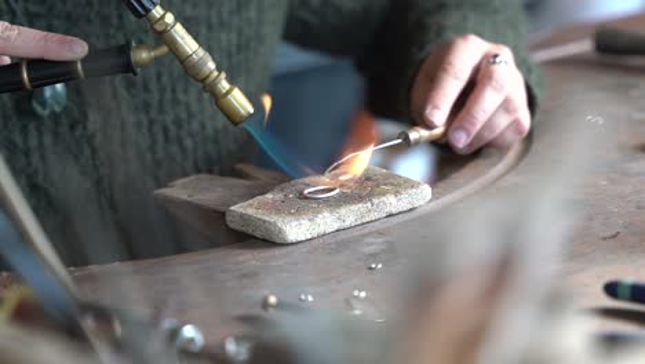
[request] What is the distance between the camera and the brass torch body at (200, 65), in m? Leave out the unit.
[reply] 0.875
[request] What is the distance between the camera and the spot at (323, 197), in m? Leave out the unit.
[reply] 0.882
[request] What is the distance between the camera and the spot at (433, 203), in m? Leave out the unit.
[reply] 0.908
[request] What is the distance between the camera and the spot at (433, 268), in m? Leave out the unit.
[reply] 0.598
